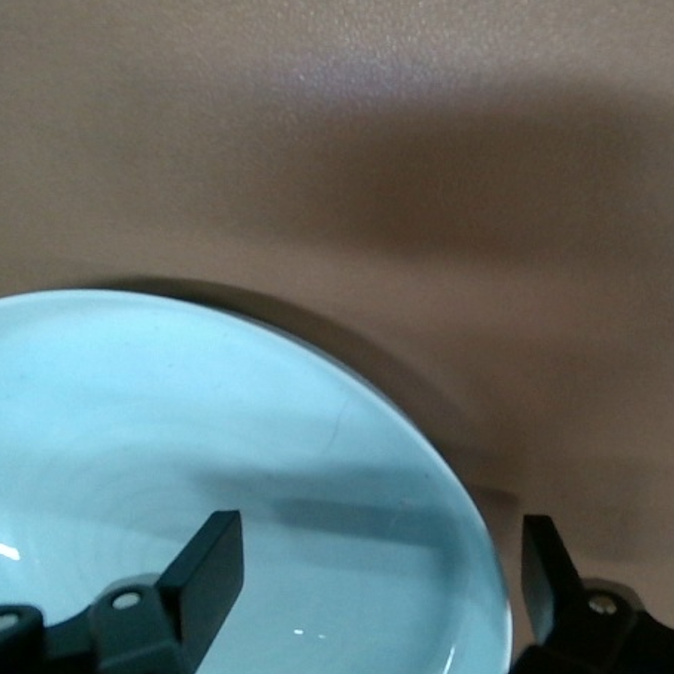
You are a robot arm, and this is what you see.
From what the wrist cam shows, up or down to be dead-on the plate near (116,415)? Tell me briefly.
Looks like up.
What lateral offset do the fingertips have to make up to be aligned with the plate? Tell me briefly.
Probably 0.071 m to the left.
